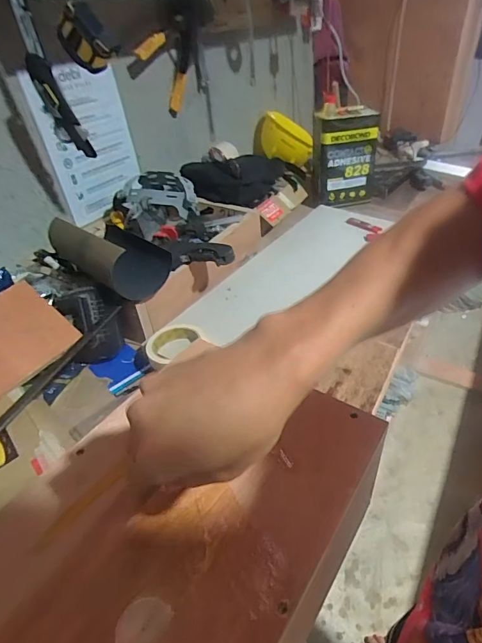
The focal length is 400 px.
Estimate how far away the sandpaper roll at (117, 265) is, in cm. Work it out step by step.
Edge pixels: (49, 226), (164, 284)
Actual size ~ 23.2 cm
Size in the image = sqrt((164 - 49)**2 + (284 - 226)**2) = 129 px
Distance = focal length * actual size / size in the image = 400 * 23.2 / 129 = 71.9 cm
